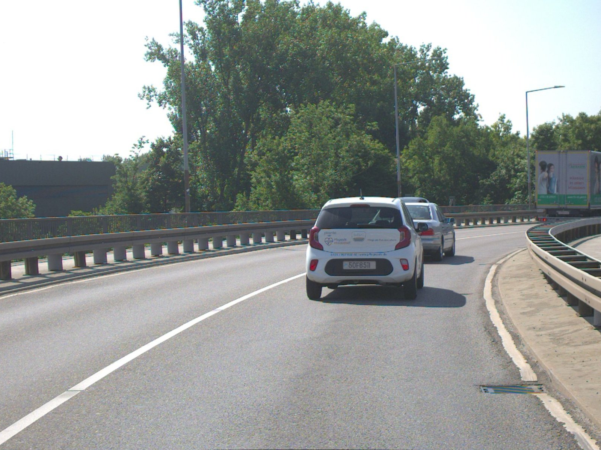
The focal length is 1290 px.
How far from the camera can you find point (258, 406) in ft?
30.9

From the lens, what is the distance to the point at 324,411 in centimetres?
911

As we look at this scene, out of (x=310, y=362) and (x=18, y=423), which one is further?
(x=310, y=362)

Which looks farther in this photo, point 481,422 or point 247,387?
point 247,387

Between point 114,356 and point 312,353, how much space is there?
6.21 ft

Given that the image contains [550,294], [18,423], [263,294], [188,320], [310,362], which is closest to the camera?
[18,423]

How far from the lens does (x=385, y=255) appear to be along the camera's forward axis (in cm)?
1776

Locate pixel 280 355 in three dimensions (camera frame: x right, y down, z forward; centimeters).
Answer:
(-19, 124, 1231)

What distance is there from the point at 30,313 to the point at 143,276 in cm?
750

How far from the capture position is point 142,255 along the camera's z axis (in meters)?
30.7

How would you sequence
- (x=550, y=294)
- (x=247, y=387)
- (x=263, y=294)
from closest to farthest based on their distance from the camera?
(x=247, y=387)
(x=550, y=294)
(x=263, y=294)

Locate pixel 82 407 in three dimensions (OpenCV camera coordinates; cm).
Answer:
(-159, 132, 937)

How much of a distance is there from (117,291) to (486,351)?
28.8 ft

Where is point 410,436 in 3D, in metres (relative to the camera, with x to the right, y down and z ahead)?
(0.70, 1.34, 8.21)

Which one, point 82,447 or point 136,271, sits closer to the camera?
point 82,447

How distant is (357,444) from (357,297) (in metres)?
11.1

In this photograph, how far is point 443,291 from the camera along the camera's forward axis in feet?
67.0

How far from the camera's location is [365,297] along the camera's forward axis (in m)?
19.0

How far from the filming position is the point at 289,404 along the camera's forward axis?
31.0ft

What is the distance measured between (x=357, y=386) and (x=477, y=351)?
9.49 feet

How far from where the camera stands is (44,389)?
33.5 feet

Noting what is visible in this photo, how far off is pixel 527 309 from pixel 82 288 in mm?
7949

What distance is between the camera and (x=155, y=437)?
822 cm
